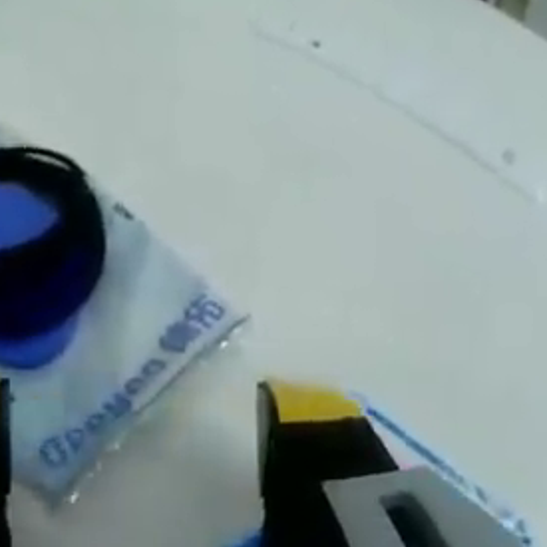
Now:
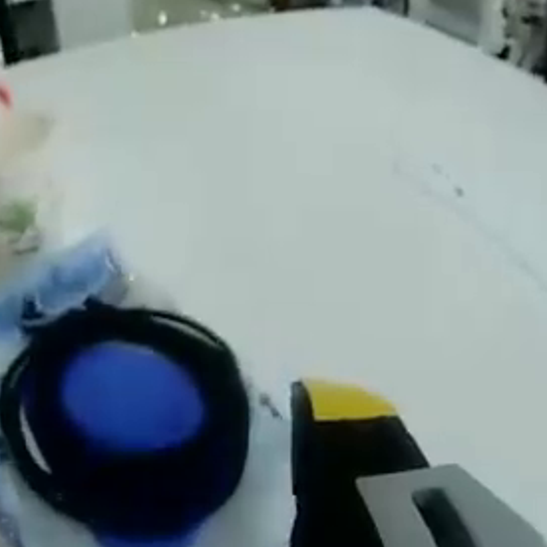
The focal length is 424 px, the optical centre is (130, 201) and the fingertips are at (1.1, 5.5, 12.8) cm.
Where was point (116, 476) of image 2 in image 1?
out of view
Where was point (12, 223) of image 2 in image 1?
out of view
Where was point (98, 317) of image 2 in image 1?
out of view
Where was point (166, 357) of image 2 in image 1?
[27, 186]
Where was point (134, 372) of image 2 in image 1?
out of view
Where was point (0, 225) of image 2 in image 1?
out of view
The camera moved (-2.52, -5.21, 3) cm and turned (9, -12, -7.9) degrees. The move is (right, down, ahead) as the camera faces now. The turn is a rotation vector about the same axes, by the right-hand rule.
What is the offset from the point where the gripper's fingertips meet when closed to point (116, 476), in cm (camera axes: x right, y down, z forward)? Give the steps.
Match in image 1: out of view, so can't triangulate
Depth ~ 14.1 cm
Right of the camera ~ -0.5 cm
Down from the camera ~ 10.8 cm
From the fingertips = (right, down, depth) - fingertips = (-0.5, 10.8, 14.1) - (1.1, 5.5, 12.8) = (-1.6, 5.3, 1.3) cm
Would the fingertips close on that exact spot? no
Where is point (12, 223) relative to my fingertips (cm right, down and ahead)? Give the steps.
Match in image 1: out of view, so can't triangulate
Depth ~ 23.0 cm
Right of the camera = (x - centre x) * depth / focal length = (12 - 130) * 23.0 / 424 = -6.4 cm
Down from the camera = (y - centre y) * depth / focal length = (223 - 201) * 23.0 / 424 = 1.2 cm
From the fingertips = (right, down, depth) - fingertips = (-6.4, 1.2, 23.0) - (1.1, 5.5, 12.8) = (-7.5, -4.3, 10.2) cm
Would the fingertips close on that exact spot? no
